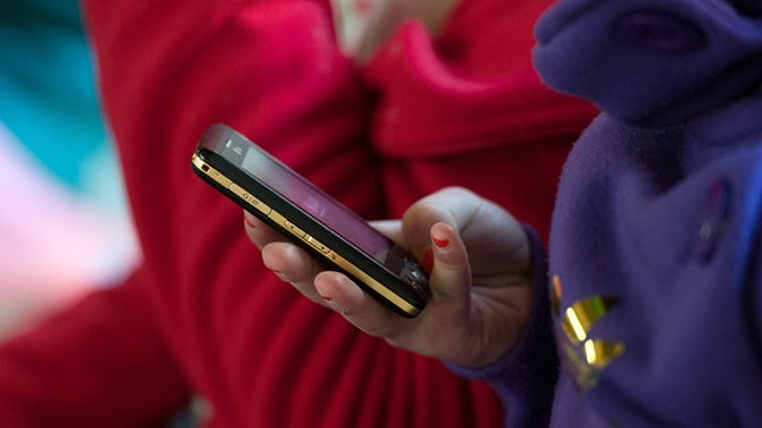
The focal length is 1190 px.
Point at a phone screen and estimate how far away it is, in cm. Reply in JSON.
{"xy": [308, 198], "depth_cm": 47.2}
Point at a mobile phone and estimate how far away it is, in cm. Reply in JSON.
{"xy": [310, 219], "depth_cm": 45.6}
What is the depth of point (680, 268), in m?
0.391
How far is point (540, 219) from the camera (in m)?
0.558
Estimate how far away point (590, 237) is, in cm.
43.6
